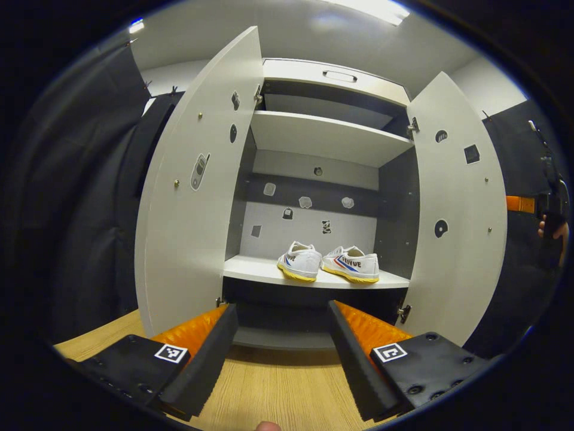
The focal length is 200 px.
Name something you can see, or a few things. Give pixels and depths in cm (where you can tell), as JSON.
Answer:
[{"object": "shoe cabinet", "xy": [339, 79], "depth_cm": 43.7}, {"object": "wooden floor", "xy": [270, 389]}]

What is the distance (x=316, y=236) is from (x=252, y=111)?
19.65 inches

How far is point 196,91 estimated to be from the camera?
155 millimetres

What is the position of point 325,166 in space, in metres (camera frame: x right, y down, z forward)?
(0.145, -0.207, 0.683)

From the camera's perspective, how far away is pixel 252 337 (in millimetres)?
418

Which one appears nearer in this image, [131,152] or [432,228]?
[432,228]

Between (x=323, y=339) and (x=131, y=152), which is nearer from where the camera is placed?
(x=323, y=339)

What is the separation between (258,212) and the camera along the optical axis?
2.183ft

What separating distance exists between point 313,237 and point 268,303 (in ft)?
1.086

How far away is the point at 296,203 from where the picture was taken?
0.672 m

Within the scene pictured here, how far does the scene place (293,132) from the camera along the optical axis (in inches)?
20.53

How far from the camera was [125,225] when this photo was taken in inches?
25.99

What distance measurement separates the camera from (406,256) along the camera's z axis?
1.512 feet

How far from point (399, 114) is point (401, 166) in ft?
0.719

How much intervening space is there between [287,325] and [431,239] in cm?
49.7

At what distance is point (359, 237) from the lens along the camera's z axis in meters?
0.673

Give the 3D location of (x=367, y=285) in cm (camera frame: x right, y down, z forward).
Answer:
(19.3, 18.9, 39.9)

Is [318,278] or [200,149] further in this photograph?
[318,278]
